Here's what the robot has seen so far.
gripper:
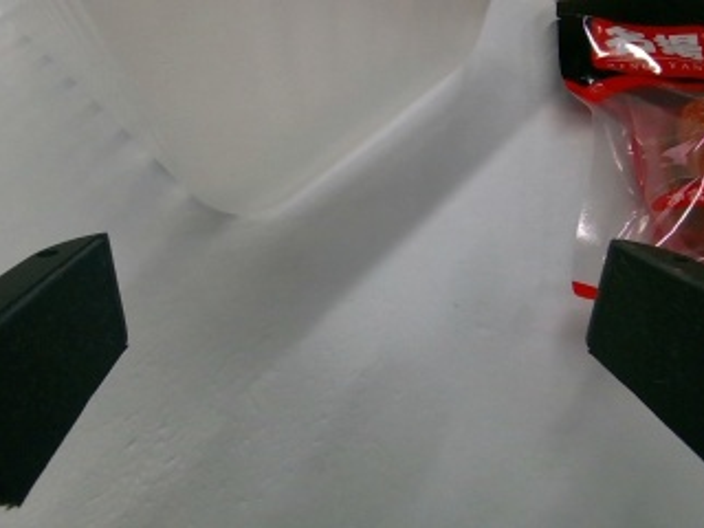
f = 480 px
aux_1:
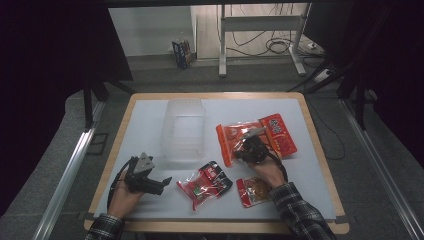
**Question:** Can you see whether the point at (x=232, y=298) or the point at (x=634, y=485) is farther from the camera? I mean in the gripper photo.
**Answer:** the point at (x=232, y=298)

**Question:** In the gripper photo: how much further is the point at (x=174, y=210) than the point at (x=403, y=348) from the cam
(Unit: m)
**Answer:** 0.028 meters

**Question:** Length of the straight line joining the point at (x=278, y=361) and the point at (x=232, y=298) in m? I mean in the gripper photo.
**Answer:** 0.026 meters

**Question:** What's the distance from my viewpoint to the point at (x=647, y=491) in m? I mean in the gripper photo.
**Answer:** 0.117 meters

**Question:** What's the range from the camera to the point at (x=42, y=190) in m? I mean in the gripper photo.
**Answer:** 0.172 meters

